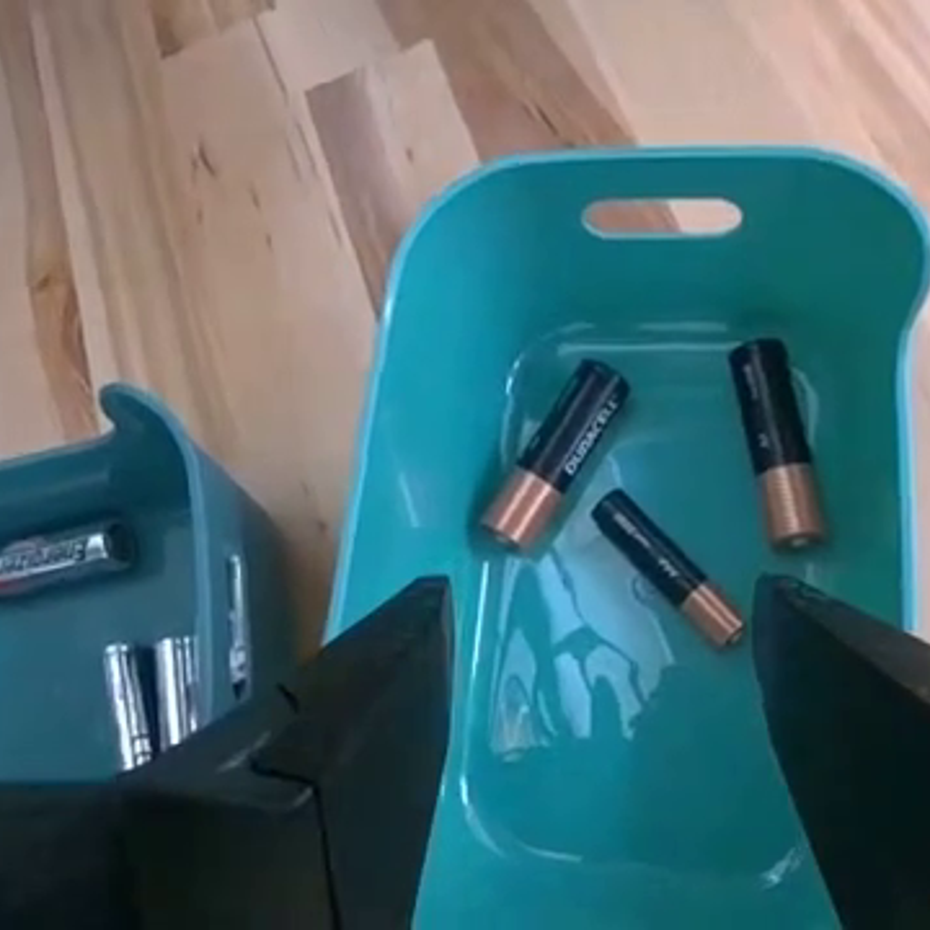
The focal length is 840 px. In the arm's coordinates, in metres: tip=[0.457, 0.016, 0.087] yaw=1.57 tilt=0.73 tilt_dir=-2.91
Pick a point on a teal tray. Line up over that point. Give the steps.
Teal tray: pixel (869, 285)
Where the gripper would land: (660, 682)
Gap right in the picture ~ 0.049 m
Gap up in the picture ~ 0.075 m
Picture right, in the arm's axes = (cos(yaw), sin(yaw)) = (cos(1.57), sin(1.57)) = (0.001, 1.000)
Picture up, in the arm's axes = (-sin(yaw), cos(yaw)) = (-1.000, 0.001)
Move = gap right * picture right + gap up * picture up = 0.049 * (0.001, 1.000) + 0.075 * (-1.000, 0.001) = (-0.075, 0.049) m
Target = tip + move = (0.457, 0.016) + (-0.075, 0.049) = (0.382, 0.065) m
Distance to move = sqrt((-0.075)**2 + 0.049**2) = 0.090 m
Lined up before the move (within 0.02 m)? 0.090 >= 0.02, so no
